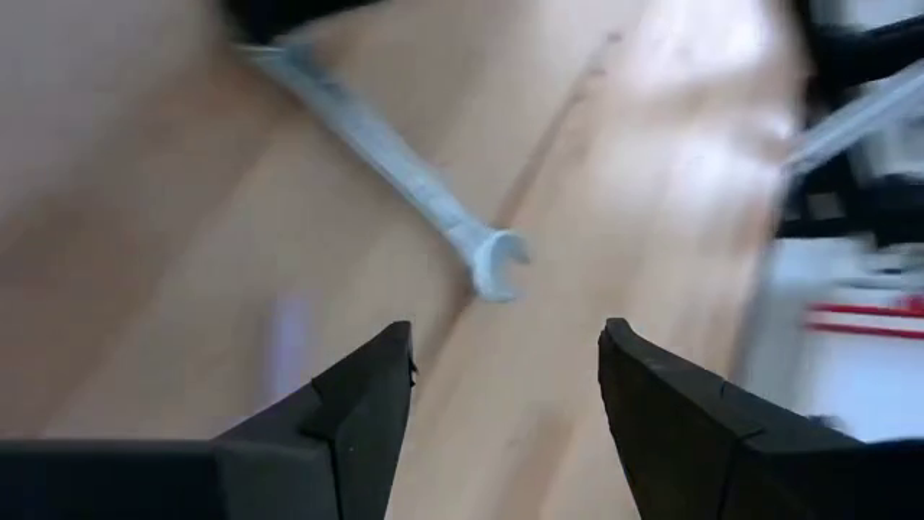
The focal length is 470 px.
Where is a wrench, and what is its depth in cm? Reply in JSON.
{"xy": [488, 246], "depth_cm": 18.5}
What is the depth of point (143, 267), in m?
0.114
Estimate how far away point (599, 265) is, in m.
0.230
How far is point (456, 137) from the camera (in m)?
0.174
